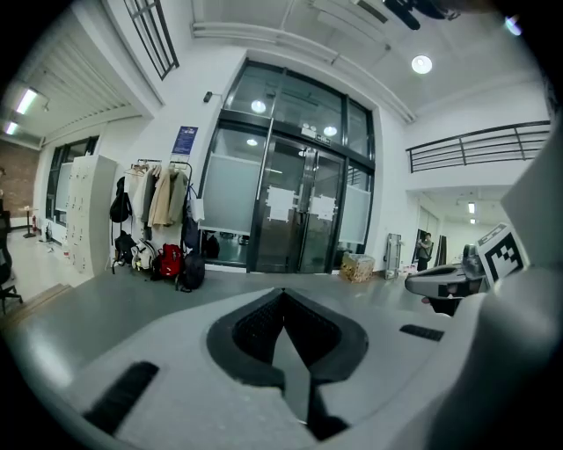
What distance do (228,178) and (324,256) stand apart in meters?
2.386

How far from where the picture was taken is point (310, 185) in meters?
2.465

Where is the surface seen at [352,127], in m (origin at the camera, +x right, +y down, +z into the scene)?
(1.789, -2.404, 2.703)

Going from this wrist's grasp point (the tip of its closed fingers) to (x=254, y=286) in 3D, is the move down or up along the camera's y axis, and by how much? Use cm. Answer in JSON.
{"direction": "down", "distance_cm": 88.5}

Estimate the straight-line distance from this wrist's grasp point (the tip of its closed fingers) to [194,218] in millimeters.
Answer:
1701

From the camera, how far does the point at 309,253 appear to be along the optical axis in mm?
2580

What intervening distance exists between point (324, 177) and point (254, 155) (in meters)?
1.413

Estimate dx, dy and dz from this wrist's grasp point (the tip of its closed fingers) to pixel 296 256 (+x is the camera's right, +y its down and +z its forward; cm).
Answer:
(28.9, 59.7, 239.9)

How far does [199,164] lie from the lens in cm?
170.8

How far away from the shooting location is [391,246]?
2743 mm

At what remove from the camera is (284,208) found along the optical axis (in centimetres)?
236.7

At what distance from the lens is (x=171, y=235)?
157.4 cm

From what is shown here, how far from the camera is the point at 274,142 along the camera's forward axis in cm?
221.4

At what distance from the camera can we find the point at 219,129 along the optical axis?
6.482 feet

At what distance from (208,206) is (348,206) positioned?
9.239ft

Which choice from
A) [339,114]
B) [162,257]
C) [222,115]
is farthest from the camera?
[339,114]

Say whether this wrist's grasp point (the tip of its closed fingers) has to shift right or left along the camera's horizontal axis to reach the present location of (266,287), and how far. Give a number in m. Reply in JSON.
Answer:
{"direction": "left", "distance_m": 0.222}

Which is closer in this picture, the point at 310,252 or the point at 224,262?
the point at 224,262

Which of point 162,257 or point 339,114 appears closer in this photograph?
point 162,257

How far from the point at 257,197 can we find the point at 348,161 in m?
2.192

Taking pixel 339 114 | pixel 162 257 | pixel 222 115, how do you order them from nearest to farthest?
pixel 162 257 < pixel 222 115 < pixel 339 114

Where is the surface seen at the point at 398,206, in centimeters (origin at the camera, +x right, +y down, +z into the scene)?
(313.8, -44.4, 286.1)

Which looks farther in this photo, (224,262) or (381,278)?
(381,278)

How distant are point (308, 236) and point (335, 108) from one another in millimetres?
3240

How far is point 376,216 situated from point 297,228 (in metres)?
1.983

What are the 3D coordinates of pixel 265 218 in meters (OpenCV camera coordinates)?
(-0.283, -0.074, 2.285)

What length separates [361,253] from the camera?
300.5 cm
